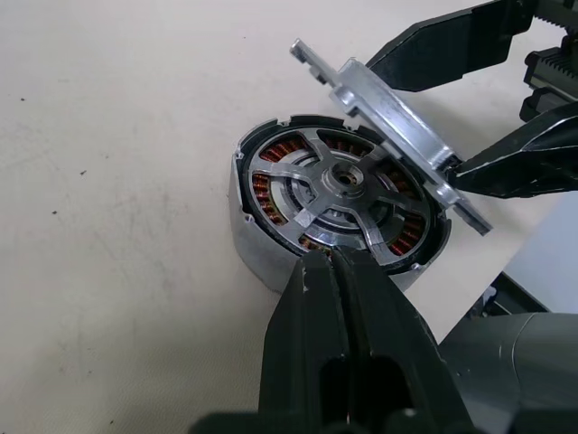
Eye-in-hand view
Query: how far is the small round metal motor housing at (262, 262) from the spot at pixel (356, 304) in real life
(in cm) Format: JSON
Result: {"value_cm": 6.2}
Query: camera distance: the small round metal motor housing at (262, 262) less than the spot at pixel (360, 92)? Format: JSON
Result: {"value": false}
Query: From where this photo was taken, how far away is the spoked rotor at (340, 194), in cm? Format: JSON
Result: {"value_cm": 13.1}
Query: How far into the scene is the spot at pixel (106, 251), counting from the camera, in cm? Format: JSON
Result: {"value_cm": 12.7}
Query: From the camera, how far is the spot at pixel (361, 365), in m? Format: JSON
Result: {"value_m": 0.060}
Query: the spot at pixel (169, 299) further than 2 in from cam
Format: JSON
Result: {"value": true}
